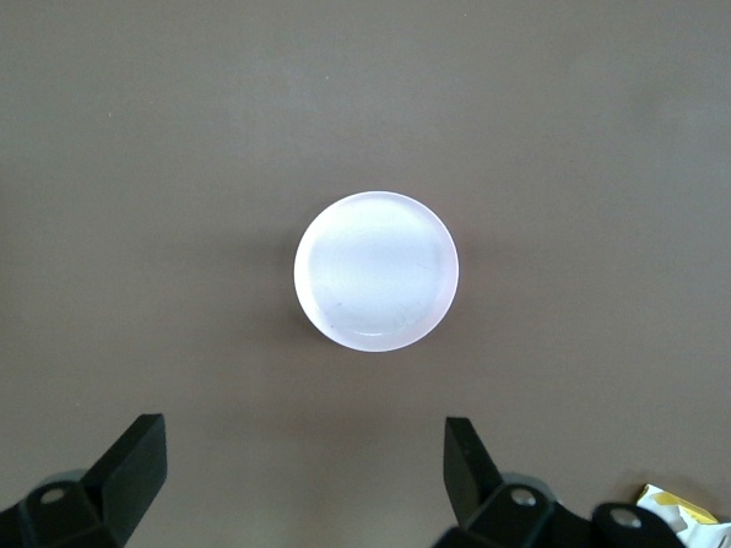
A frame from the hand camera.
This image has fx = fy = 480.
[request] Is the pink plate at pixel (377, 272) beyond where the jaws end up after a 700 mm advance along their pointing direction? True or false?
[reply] false
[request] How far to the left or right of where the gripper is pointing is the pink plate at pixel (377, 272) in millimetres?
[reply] With respect to the gripper tips, the lateral displacement of the pink plate at pixel (377, 272) is 56 mm right.
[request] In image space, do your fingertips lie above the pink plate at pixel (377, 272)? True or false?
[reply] False.
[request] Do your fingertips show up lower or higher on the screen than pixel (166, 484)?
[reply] In the frame, the fingertips appear higher than pixel (166, 484).
